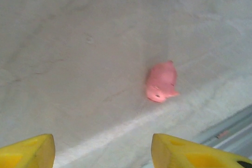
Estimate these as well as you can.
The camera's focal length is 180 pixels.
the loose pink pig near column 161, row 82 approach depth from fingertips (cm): 10.9
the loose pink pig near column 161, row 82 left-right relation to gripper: right
